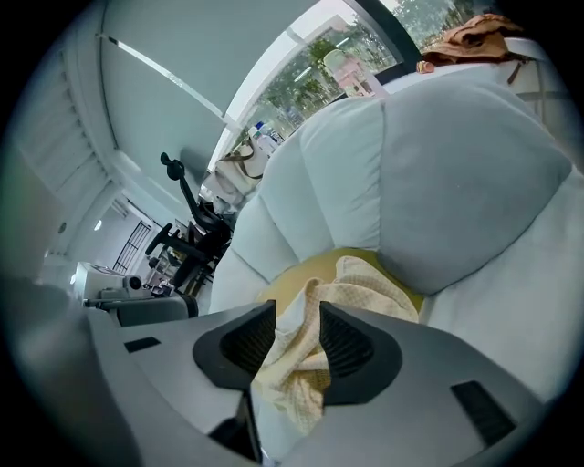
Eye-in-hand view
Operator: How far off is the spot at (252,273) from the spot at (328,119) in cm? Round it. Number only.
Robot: 51
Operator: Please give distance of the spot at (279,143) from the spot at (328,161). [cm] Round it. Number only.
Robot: 46
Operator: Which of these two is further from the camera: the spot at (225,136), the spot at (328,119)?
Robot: spot at (225,136)
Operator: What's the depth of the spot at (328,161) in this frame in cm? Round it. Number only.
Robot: 28
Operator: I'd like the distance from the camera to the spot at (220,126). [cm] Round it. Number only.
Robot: 63
